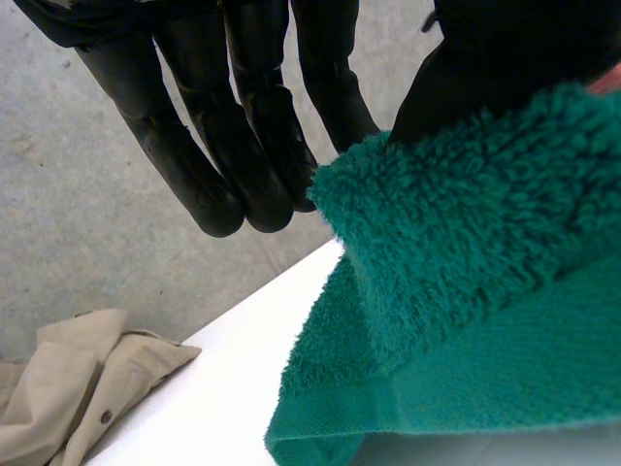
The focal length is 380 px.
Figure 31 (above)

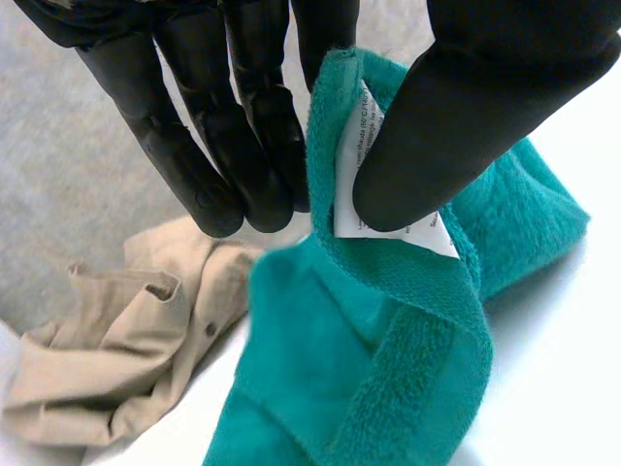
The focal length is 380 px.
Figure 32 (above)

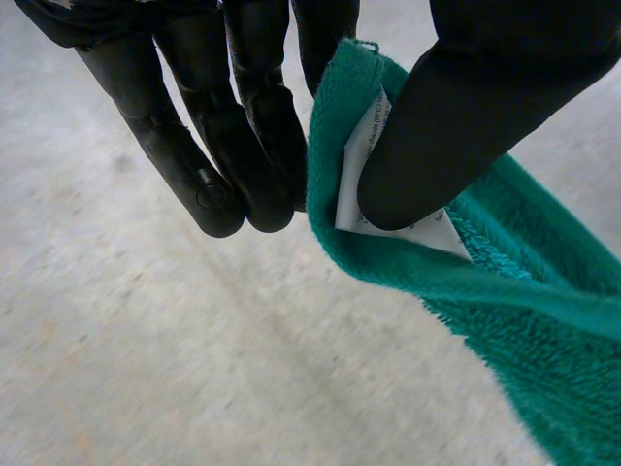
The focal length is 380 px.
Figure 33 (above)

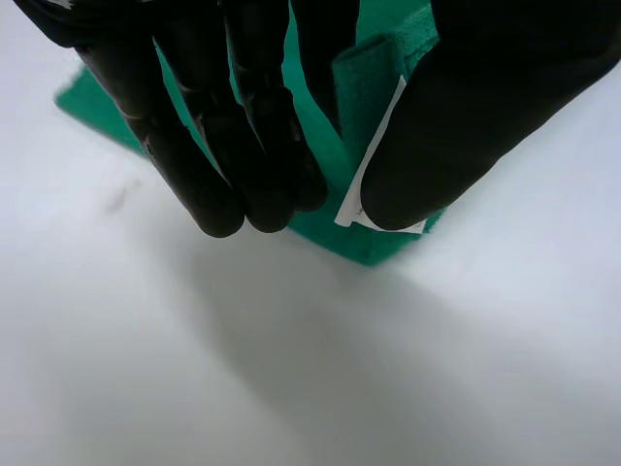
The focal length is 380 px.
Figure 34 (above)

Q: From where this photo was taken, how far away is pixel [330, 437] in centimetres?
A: ~16.4 cm
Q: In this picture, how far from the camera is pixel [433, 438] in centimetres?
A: ~16.1 cm
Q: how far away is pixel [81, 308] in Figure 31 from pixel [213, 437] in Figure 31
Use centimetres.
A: ~36.0 cm
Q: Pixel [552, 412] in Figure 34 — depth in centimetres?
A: ~16.1 cm
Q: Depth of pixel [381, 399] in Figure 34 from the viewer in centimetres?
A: ~16.8 cm
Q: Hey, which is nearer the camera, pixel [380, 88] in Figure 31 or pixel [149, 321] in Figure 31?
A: pixel [149, 321] in Figure 31
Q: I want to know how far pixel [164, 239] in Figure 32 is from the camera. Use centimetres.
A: ~46.1 cm
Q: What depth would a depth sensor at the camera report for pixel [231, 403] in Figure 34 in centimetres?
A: ~17.3 cm
